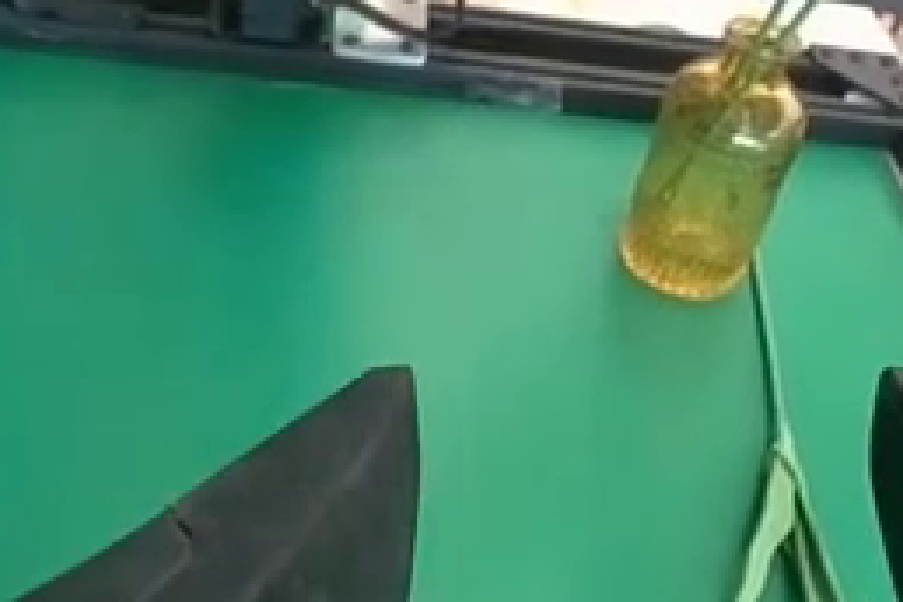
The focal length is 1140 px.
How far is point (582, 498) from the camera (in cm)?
43.2
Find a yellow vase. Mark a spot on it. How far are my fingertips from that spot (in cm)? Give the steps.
Where the fingertips would meet: at (654, 424), depth ≈ 10.9 cm
Yellow vase: at (733, 124), depth ≈ 48.8 cm
Forward = object depth − fingertip depth = 48.8 − 10.9 = 37.9 cm
Right of the fingertips ≈ 7.0 cm
Down from the fingertips ≈ -6.5 cm
Distance = √(forward² + right² + down²) = √(37.9² + 7.0² + (-6.5)²) = 39.1 cm
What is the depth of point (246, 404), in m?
0.435
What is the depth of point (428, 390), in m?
0.458
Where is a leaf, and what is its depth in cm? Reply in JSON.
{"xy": [775, 523], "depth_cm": 42.0}
